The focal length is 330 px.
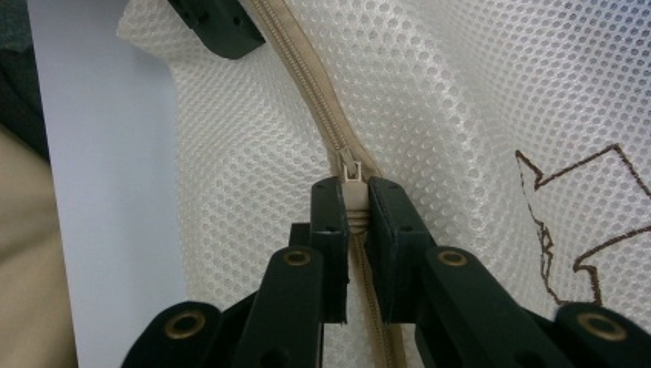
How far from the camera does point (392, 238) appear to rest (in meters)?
0.071

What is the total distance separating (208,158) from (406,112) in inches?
2.76

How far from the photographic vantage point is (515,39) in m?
0.153

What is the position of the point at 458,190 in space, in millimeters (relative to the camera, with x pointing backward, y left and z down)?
(-99, -40, 2)

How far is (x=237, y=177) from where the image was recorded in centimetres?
11.2

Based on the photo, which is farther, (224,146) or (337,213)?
(224,146)

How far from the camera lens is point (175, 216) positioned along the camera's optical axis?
151 mm

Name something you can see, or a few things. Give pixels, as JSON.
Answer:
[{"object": "mesh bag", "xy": [475, 115]}]

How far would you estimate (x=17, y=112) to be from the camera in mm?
225

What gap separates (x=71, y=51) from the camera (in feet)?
0.543

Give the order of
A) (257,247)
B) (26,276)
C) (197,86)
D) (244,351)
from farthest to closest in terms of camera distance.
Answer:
(26,276) → (197,86) → (257,247) → (244,351)

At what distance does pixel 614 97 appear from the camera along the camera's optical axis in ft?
0.468

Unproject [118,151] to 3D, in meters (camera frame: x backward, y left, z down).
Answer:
(-0.155, 0.096, -0.015)

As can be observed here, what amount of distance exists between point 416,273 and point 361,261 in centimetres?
2.4

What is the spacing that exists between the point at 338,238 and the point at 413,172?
0.141 ft

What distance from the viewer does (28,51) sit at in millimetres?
252

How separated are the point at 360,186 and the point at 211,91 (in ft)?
0.254

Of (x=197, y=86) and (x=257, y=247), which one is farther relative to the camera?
(x=197, y=86)
